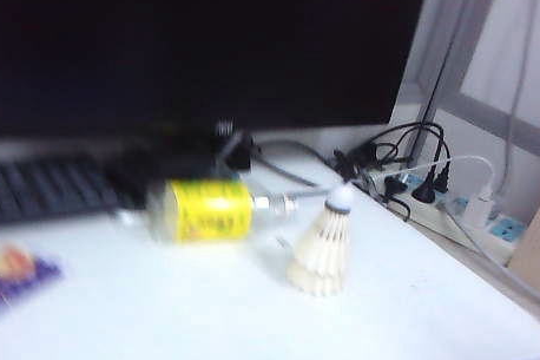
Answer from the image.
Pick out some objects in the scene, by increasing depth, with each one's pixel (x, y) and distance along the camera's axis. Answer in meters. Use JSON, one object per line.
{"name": "white shuttlecock", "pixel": [317, 267], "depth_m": 0.526}
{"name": "yellow labeled bottle", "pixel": [203, 209], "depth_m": 0.561}
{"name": "white power strip", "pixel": [500, 237], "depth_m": 0.773}
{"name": "white charger", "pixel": [478, 210], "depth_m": 0.781}
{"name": "black power plug", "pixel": [425, 192], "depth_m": 0.837}
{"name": "black power plug", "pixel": [393, 185], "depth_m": 0.842}
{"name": "black power plug", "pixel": [440, 184], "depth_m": 0.874}

